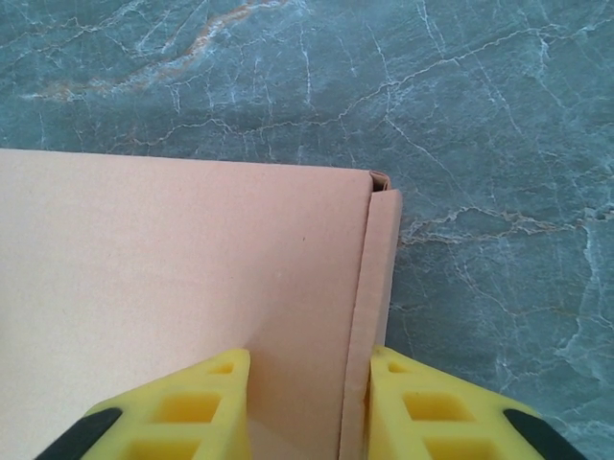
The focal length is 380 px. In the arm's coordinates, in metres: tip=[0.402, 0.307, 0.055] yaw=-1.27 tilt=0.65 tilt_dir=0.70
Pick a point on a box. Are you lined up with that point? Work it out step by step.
Box: at (173, 249)
Spot straight below the gripper: (312, 367)
Gap right in the image ~ -0.038 m
Gap up in the image ~ 0.030 m
Image right, in the arm's axes = (cos(yaw), sin(yaw)) = (cos(-1.27), sin(-1.27)) = (0.296, -0.955)
Image up, in the arm's axes = (-sin(yaw), cos(yaw)) = (0.955, 0.296)
Move = gap right * image right + gap up * image up = -0.038 * (0.296, -0.955) + 0.030 * (0.955, 0.296) = (0.017, 0.045) m
Goal = tip + move = (0.402, 0.307) + (0.017, 0.045) = (0.419, 0.352) m
Length of the move = sqrt(0.017**2 + 0.045**2) = 0.048 m
Lined up (within 0.02 m)? 0.048 >= 0.02, so no
